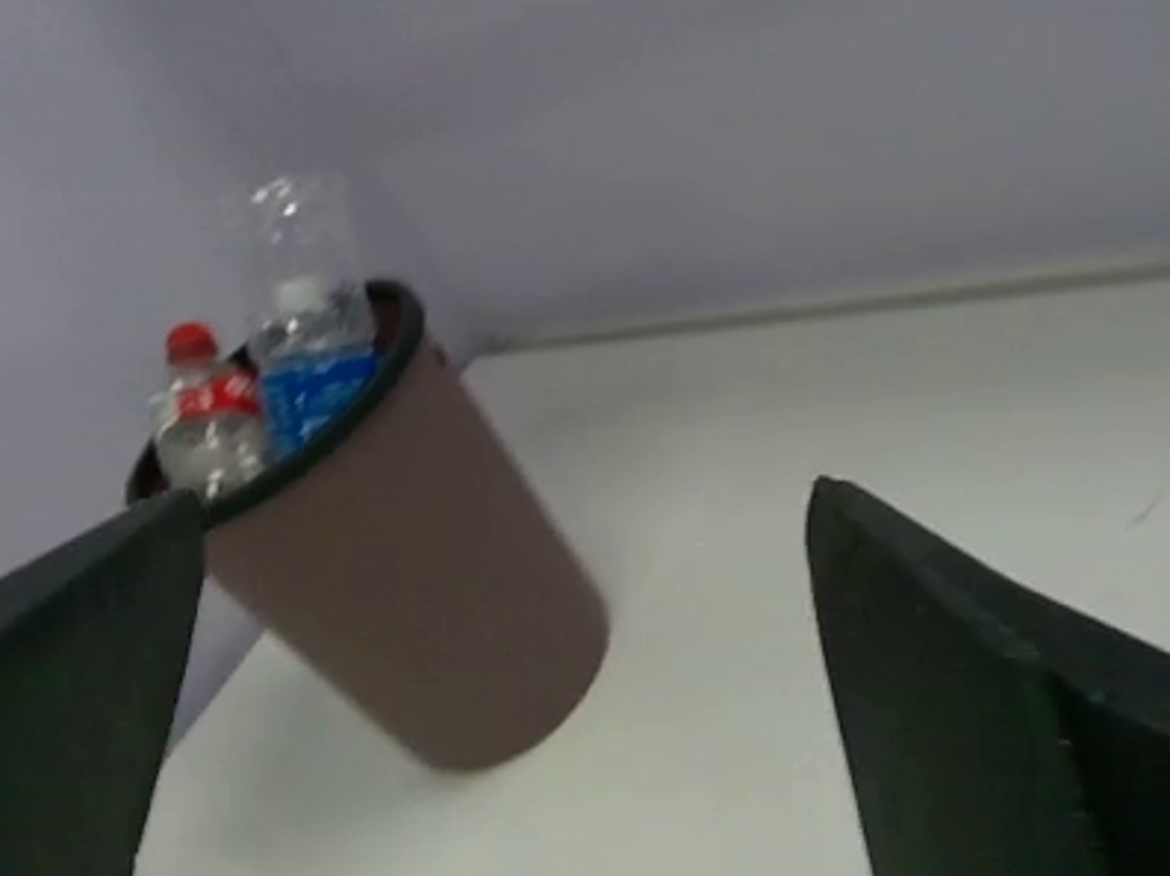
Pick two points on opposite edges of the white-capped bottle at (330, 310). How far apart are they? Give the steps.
True span ≈ 6.0 cm
Endpoints: (263, 316), (369, 308)
Span in the image = √((369 − 263)² + (316 − 308)²) = 106 px
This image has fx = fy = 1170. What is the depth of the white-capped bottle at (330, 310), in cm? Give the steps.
Distance = focal length × true span ÷ span in the image = 1170 × 6.0 ÷ 106 = 66.2 cm
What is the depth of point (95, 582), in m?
0.12
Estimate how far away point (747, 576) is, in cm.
69.6
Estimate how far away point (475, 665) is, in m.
0.64
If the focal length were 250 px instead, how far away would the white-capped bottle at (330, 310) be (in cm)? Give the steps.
Distance = focal length × true span ÷ span in the image = 250 × 6.0 ÷ 106 = 14.2 cm
